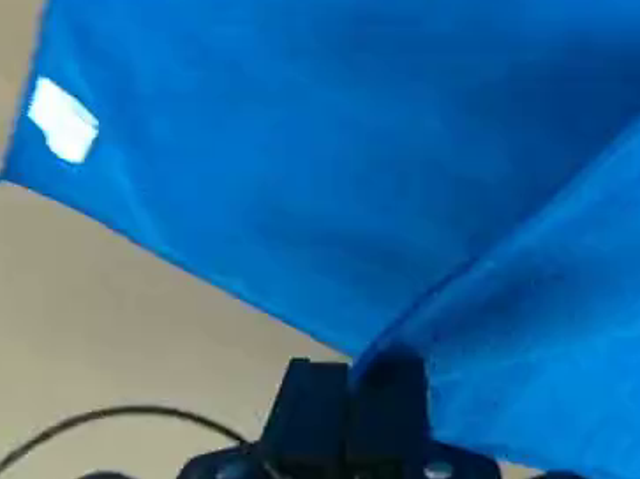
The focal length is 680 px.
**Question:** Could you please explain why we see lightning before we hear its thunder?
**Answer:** We see lightning first because light travels much faster than sound.

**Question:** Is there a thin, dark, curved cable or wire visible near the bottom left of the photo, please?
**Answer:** Yes, a thin dark cable or wire curves across the bottom left.

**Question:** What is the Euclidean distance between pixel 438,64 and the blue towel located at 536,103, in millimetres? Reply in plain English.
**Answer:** Close to 40mm.

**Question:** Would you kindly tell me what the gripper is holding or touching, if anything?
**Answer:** The gripper is holding a piece of blue cloth.

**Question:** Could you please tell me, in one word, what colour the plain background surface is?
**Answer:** Beige

